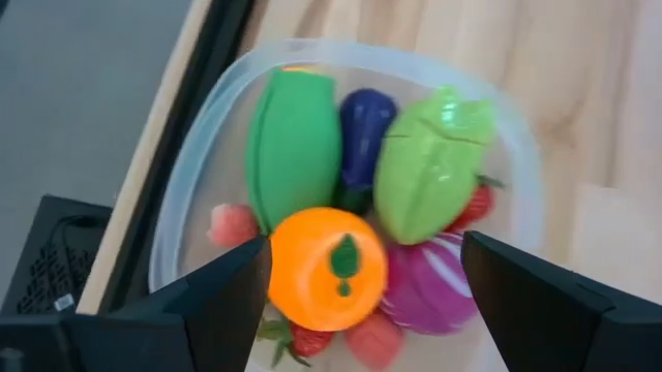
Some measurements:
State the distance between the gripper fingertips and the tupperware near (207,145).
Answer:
About 12.2cm.
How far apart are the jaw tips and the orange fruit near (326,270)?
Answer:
About 2.3cm.
